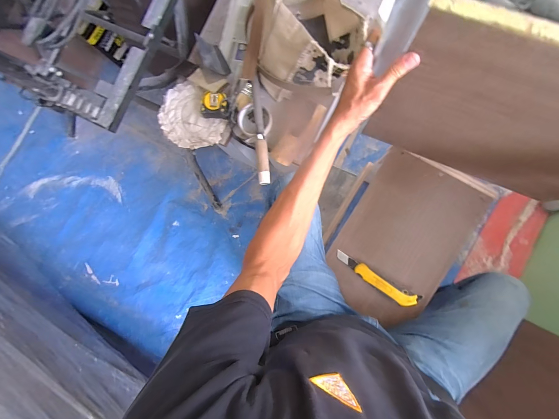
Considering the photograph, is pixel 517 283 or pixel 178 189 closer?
pixel 517 283

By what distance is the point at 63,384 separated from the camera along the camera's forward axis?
2.393 feet

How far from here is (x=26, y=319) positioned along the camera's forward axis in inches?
35.02

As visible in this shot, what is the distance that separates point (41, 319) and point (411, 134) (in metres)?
1.30

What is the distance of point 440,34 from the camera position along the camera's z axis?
0.28m

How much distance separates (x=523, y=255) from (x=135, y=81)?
134.8 cm

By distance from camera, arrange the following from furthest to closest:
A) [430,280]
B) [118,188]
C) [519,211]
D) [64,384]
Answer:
1. [118,188]
2. [519,211]
3. [64,384]
4. [430,280]

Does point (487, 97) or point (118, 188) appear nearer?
point (487, 97)

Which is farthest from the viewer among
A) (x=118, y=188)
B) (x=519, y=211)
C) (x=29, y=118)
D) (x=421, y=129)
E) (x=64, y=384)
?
(x=29, y=118)

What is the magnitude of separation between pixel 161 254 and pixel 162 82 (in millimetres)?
731

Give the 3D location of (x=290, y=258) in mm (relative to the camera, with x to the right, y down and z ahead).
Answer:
(17, 75, 391)

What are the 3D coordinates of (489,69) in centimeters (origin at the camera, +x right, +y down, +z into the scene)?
(24.6, -16.4, 30.0)

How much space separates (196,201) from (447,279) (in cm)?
106.3

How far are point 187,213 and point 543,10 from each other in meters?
1.37

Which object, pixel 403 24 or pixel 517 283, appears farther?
pixel 517 283

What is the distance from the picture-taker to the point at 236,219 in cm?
112.4

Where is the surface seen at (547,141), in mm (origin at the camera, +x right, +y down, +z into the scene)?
(394, -100, 377)

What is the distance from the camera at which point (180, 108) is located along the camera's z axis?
67.9cm

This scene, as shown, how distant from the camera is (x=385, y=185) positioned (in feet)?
2.03

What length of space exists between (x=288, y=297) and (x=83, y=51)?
1.43 metres

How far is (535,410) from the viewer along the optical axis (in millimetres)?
607

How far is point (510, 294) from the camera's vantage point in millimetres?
542

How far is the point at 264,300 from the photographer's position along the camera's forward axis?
282 mm
